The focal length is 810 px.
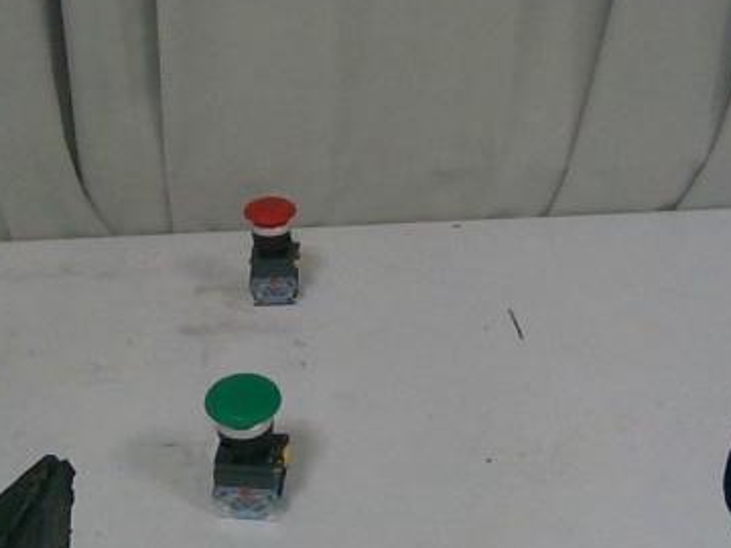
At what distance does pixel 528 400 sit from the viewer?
51.6 centimetres

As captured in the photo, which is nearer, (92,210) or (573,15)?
(573,15)

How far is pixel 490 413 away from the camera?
0.506 metres

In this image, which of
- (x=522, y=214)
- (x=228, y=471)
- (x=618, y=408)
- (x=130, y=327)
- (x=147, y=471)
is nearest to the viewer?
(x=228, y=471)

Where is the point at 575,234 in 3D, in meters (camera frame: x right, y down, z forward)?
(0.178, -0.034, 0.707)

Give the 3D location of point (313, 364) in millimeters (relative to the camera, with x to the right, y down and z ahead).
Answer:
(-36, 61, 546)

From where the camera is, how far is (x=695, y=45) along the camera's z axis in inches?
25.24

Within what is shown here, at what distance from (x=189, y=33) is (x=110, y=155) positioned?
4.88 inches

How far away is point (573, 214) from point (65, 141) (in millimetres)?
439

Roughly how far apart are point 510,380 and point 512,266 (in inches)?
5.78

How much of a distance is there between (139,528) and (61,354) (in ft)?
0.589

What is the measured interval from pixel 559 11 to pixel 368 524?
406mm

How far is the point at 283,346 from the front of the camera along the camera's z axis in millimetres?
564

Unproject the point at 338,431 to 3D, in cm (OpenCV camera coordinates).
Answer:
(-1.7, 9.5, 48.8)

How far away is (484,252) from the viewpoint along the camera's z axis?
67.8cm

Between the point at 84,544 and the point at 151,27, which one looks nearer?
the point at 84,544

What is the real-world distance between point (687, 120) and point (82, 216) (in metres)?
0.510

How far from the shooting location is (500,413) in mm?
506

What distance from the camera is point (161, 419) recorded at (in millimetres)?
494

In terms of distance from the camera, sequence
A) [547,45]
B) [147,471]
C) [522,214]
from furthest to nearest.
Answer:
1. [522,214]
2. [547,45]
3. [147,471]

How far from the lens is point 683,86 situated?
659mm

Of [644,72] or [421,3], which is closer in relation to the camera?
[421,3]

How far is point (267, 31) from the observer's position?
23.42 inches
